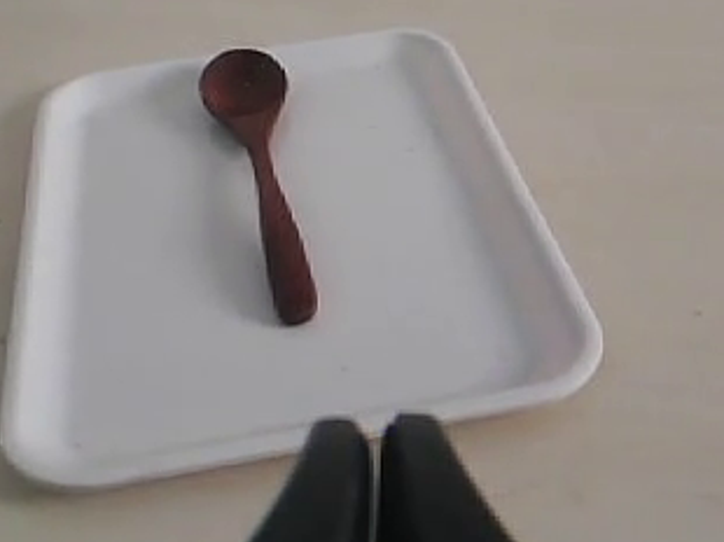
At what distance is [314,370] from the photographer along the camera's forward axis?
38.8 centimetres

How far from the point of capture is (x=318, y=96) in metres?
0.53

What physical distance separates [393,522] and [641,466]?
0.870 ft

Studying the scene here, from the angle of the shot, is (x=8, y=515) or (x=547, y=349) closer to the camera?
(x=8, y=515)

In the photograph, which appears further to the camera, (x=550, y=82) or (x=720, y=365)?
(x=550, y=82)

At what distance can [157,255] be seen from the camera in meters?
0.44

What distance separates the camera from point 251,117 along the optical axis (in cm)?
49.7

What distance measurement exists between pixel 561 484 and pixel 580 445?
0.02 meters

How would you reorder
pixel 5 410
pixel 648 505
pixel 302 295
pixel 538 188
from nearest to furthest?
pixel 648 505 → pixel 5 410 → pixel 302 295 → pixel 538 188

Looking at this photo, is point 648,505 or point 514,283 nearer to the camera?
point 648,505

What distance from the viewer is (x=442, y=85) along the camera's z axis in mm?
524

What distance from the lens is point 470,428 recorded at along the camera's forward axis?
0.36m

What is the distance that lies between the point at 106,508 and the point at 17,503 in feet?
0.09

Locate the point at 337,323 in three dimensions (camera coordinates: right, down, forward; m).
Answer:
(-0.009, 0.018, 0.404)

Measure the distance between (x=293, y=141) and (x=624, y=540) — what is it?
0.791 ft

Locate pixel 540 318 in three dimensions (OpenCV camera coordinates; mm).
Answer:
(62, 16, 397)

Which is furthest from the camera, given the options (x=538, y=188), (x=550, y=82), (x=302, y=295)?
(x=550, y=82)

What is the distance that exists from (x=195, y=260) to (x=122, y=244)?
0.03 metres

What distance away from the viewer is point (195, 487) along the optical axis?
0.35m

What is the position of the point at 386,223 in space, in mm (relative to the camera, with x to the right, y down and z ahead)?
(10, -19, 448)

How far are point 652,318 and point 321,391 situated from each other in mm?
117

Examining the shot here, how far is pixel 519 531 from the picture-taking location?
1.086 ft

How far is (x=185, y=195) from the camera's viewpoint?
0.47 meters
